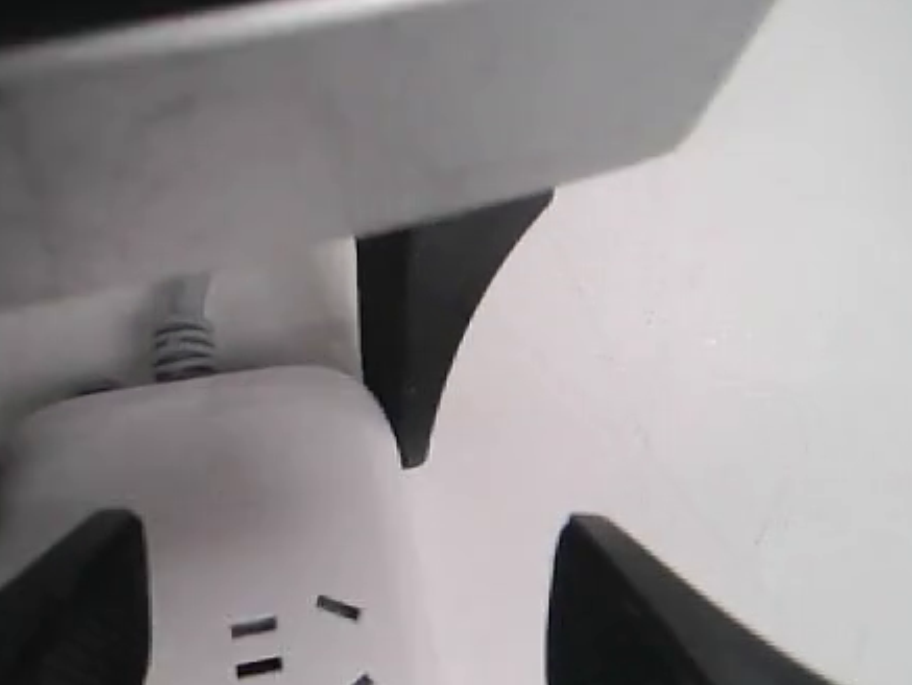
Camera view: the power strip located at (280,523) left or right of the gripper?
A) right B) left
B
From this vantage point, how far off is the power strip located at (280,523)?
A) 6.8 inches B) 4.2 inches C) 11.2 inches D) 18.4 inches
A
